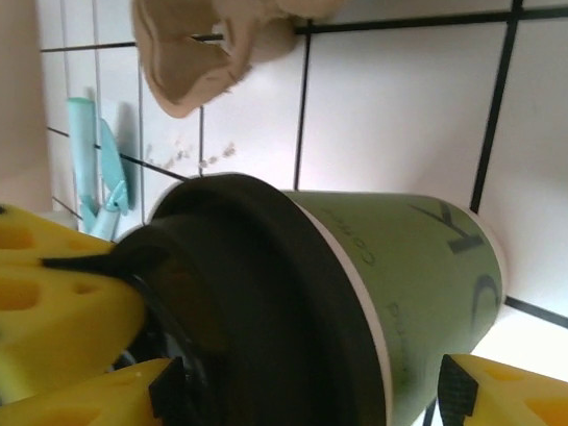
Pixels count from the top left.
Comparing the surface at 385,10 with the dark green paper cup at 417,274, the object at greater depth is the surface at 385,10.
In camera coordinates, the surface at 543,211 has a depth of 139 mm.
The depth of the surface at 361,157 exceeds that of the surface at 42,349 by 112 mm.
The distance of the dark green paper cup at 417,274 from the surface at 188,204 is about 58 mm.
